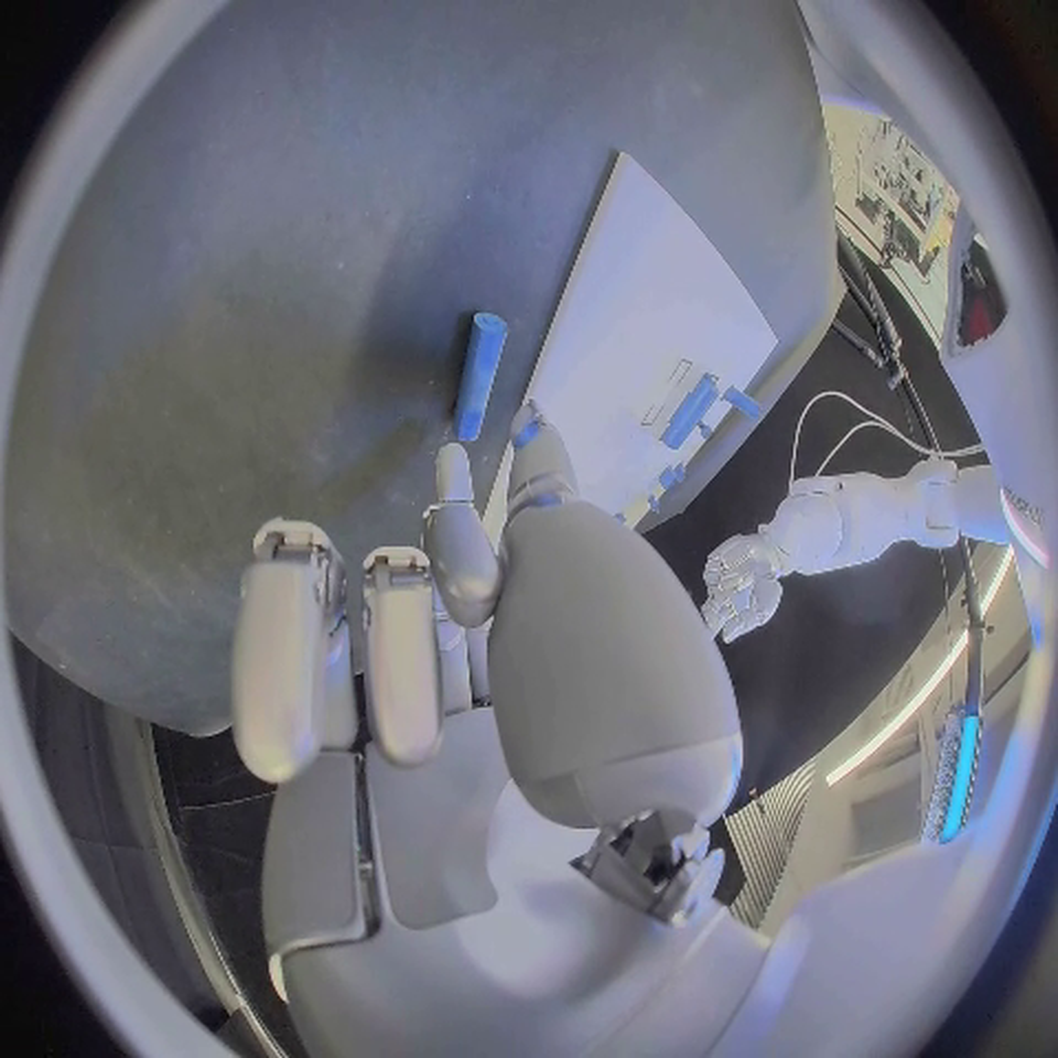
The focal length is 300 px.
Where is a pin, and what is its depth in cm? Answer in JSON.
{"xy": [479, 373], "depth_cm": 11.7}
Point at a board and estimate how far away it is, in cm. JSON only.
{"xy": [642, 311], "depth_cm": 14.7}
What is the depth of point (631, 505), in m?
0.429
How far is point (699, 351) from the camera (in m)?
0.205
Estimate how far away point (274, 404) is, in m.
0.088
